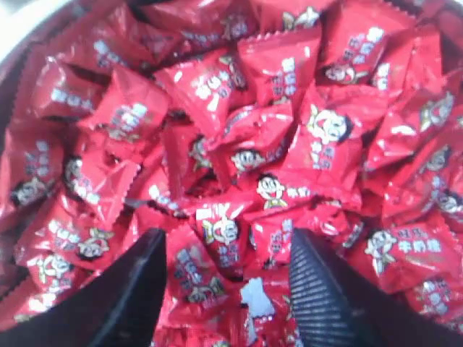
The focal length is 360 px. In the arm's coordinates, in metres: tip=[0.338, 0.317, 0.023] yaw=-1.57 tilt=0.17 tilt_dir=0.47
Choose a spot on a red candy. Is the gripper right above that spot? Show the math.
Red candy: pixel (222, 233)
Going straight down, the gripper lands at: (231, 234)
Gap right in the image ≈ -0.003 m
Gap up in the image ≈ 0.000 m
Image right, in the arm's axes = (cos(yaw), sin(yaw)) = (cos(-1.57), sin(-1.57)) = (0.001, -1.000)
Image up, in the arm's axes = (-sin(yaw), cos(yaw)) = (1.000, 0.001)
Move = gap right × image right + gap up × image up = -0.003 × (0.001, -1.000) + 0.000 × (1.000, 0.001) = (0.000, 0.003) m
Target = tip + move = (0.338, 0.317) + (0.000, 0.003) = (0.338, 0.320) m
Distance to move = √(0.000² + 0.003²) = 0.003 m
Lined up (within 0.02 m)? 0.003 < 0.02, so yes
